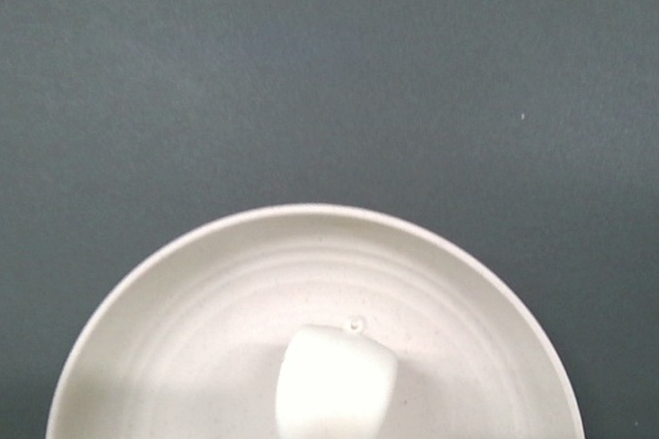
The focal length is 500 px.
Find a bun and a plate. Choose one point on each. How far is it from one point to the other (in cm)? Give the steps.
Bun: pixel (333, 394), depth ≈ 14.3 cm
Plate: pixel (144, 375), depth ≈ 19.8 cm
Offset across the image ≈ 7.9 cm
Depth offset = 19.8 − 14.3 = 5.5 cm
Straight-line distance = √(offset across the image² + depth offset²) = √(7.9² + 5.5²) = 9.6 cm
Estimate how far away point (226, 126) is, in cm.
20.2
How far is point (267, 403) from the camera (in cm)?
20.4
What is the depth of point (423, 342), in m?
0.196
